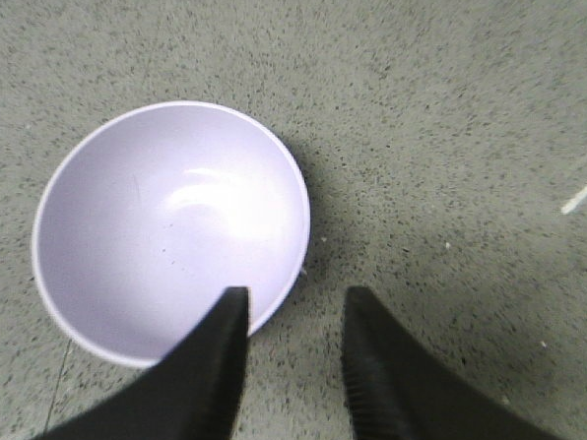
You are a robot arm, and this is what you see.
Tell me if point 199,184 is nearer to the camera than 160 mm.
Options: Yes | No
No
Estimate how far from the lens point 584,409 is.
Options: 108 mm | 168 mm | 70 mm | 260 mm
260 mm
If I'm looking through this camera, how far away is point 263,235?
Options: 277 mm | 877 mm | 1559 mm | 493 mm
277 mm
